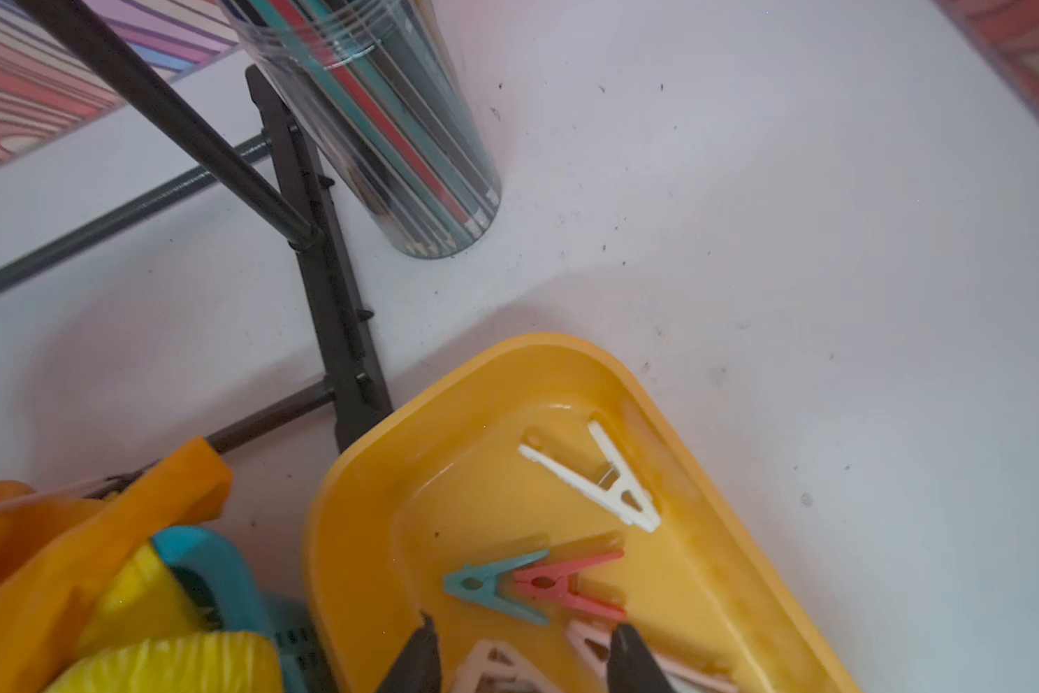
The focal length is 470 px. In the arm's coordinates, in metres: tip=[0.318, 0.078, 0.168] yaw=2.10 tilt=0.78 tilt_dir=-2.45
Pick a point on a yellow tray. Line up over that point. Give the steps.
Yellow tray: at (704, 525)
Where the gripper would land: (576, 585)
Error right in the image ~ 0.060 m
Error up in the image ~ 0.027 m
Image right, in the arm's axes = (cos(yaw), sin(yaw)) = (cos(2.10), sin(2.10)) = (-0.505, 0.863)
Image up, in the arm's axes = (-sin(yaw), cos(yaw)) = (-0.863, -0.505)
Move = error right * image right + error up * image up = 0.060 * (-0.505, 0.863) + 0.027 * (-0.863, -0.505) = (-0.054, 0.038) m
Target = tip + move = (0.318, 0.078) + (-0.054, 0.038) = (0.264, 0.116) m
Distance to move = sqrt((-0.054)**2 + 0.038**2) = 0.066 m
Lined up before the move (within 0.02 m)? 0.066 >= 0.02, so no
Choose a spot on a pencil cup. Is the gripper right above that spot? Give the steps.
Pencil cup: at (387, 110)
Where the gripper would land: (576, 585)
Error right in the image ~ -0.072 m
Error up in the image ~ 0.188 m
Image right, in the arm's axes = (cos(yaw), sin(yaw)) = (cos(2.10), sin(2.10)) = (-0.505, 0.863)
Image up, in the arm's axes = (-sin(yaw), cos(yaw)) = (-0.863, -0.505)
Move = error right * image right + error up * image up = -0.072 * (-0.505, 0.863) + 0.188 * (-0.863, -0.505) = (-0.126, -0.157) m
Target = tip + move = (0.318, 0.078) + (-0.126, -0.157) = (0.192, -0.079) m
Distance to move = sqrt((-0.126)**2 + (-0.157)**2) = 0.201 m
Lined up (within 0.02 m)? 0.201 >= 0.02, so no
